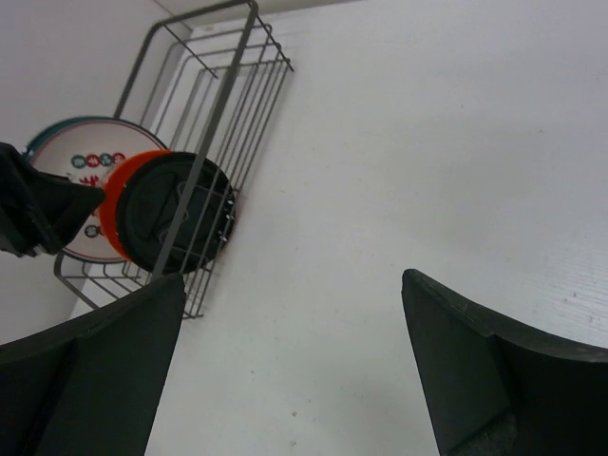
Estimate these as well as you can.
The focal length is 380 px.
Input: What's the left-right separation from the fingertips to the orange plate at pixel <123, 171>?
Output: left: 20.7 cm
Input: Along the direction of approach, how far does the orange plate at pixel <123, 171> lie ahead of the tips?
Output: 25.5 cm
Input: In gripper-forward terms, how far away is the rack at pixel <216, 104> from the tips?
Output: 29.6 cm
